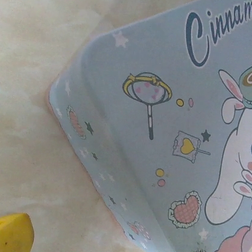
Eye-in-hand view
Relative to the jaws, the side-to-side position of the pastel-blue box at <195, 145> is 0.022 meters to the right.
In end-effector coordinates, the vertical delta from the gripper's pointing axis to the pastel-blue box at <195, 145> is 0.024 meters up.
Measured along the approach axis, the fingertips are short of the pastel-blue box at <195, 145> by 0.025 meters.
